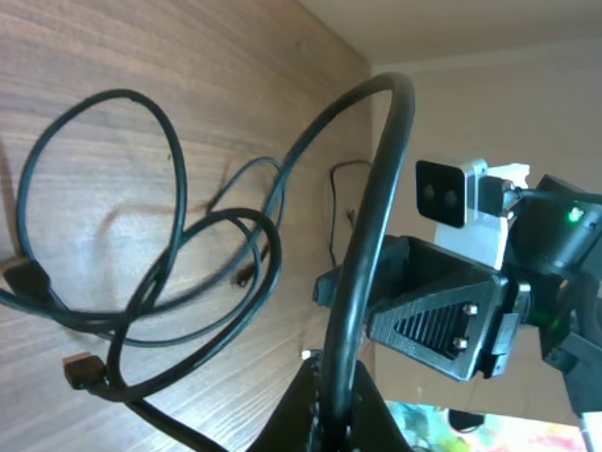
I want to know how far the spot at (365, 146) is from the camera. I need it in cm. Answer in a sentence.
I'd estimate 92.9cm.

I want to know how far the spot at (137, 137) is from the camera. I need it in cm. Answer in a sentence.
I'd estimate 39.4cm.

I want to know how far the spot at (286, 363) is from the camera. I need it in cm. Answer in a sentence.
I'd estimate 63.9cm.

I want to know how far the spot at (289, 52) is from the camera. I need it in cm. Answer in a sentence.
I'd estimate 63.2cm.

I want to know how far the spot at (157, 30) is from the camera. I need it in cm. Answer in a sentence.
I'd estimate 41.3cm.

